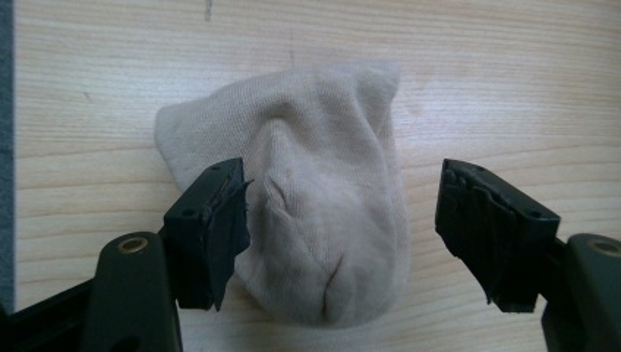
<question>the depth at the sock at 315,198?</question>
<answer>Roughly 0.114 m.</answer>
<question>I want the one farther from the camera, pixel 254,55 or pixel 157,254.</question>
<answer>Pixel 254,55 sits farther back.</answer>
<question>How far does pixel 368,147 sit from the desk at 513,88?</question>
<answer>About 0.089 m.</answer>
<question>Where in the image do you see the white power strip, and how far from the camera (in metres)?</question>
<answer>The camera can't see the white power strip from here.</answer>
